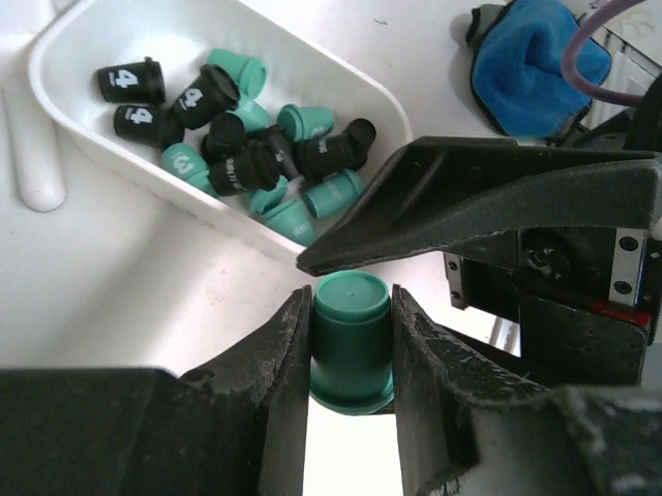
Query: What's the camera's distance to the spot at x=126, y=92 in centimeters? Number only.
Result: 29.4
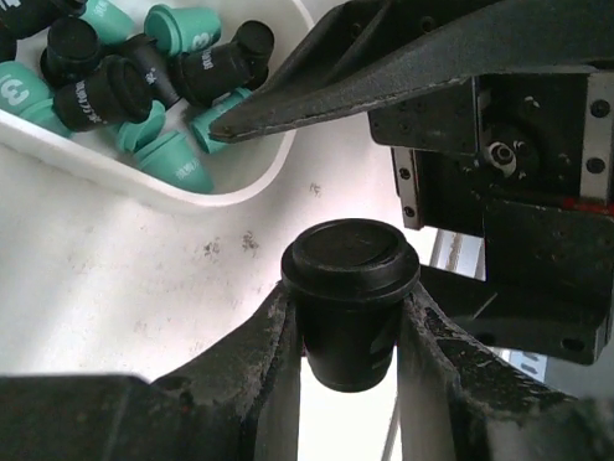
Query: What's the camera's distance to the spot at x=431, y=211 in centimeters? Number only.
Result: 22.3
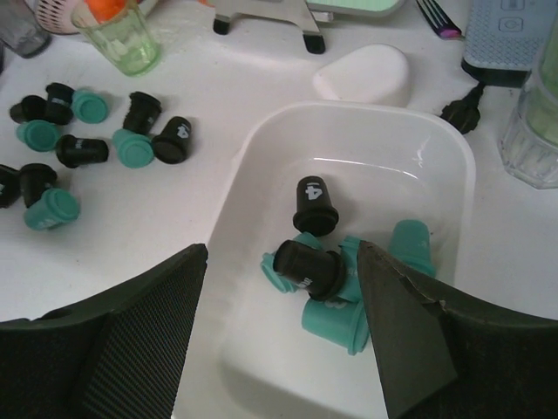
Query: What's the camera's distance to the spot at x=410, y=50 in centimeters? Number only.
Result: 35.1
